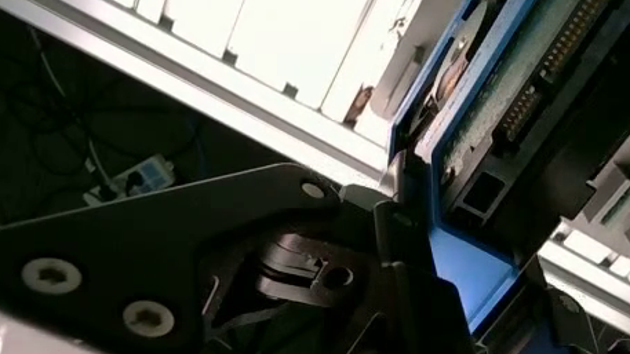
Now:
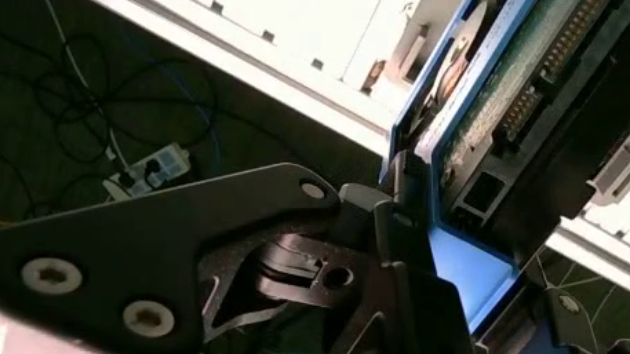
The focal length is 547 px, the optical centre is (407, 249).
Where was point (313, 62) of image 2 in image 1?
[285, 88]
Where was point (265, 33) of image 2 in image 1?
[226, 54]
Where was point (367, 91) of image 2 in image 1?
[351, 124]
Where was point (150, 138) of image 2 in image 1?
[132, 149]
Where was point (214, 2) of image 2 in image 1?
[162, 17]
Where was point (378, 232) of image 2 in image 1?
on the gripper
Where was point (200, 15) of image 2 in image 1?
[146, 34]
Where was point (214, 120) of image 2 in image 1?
[199, 130]
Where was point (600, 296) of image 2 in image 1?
hidden
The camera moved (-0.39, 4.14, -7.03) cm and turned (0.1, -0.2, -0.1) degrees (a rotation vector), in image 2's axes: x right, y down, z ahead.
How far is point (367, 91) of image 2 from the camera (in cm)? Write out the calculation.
Match in image 1: (351, 124)
Lens distortion: small
With the camera's turn undone = (351, 124) rotated by (-0.1, 0.2, 0.1) degrees = (353, 125)
Shift in y = 125 - 91 = 34 px
Pixels from centre = 125 - 249 = -124 px
Depth = (focal length * move down - pixels from centre * move ahead) / shift = (547 * 4.14 - (-124) * (-7.03)) / 34 = (2264.58 - 871.72) / 34 = 1392.86 / 34 = 41.0 cm
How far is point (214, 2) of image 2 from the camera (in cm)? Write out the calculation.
Match in image 1: (162, 17)
Lens distortion: small
With the camera's turn undone = (162, 17) rotated by (-0.1, 0.2, 0.1) degrees = (165, 18)
Shift in x = 165 - 214 = -49 px
Pixels from centre = 165 - 407 = -242 px
Depth = (focal length * move right - pixels from centre * move ahead) / shift = (547 * (-0.39) - (-242) * (-7.03)) / (-49) = (-213.33 - 1701.26) / (-49) = -1914.59 / (-49) = 39.1 cm
